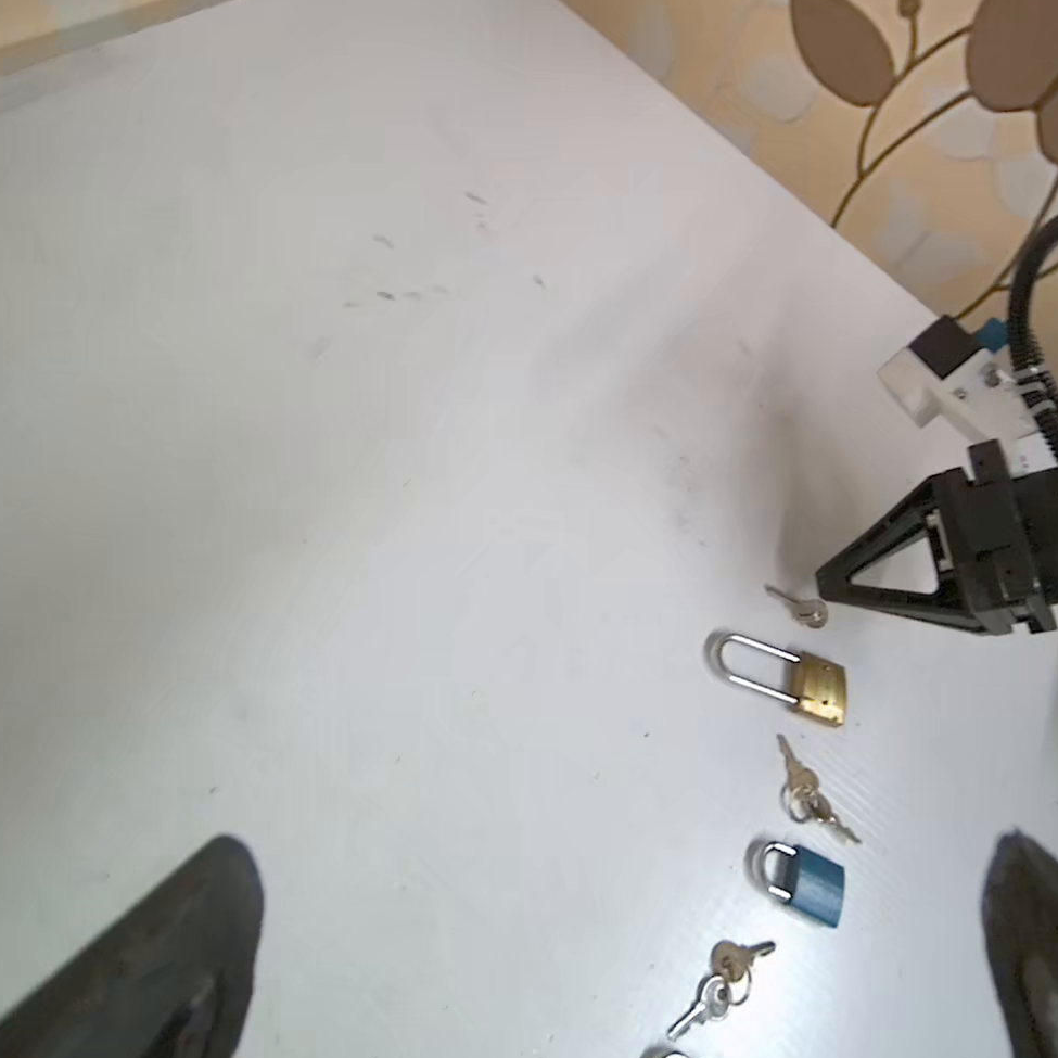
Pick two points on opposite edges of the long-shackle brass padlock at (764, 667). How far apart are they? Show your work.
Actual span ≈ 7.9 cm
Edges: (706, 644), (848, 701)
Span in the image = √((848 - 706)² + (701 - 644)²) = 153 px
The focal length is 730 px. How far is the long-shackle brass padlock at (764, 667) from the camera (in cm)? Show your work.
Depth = focal length × actual span / span in the image = 730 × 7.9 / 153 = 37.7 cm
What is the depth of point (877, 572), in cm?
42.3
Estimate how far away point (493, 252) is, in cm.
44.5
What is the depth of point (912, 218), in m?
0.624
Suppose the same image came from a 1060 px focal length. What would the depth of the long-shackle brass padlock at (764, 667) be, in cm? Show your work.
Depth = focal length × actual span / span in the image = 1060 × 7.9 / 153 = 54.7 cm
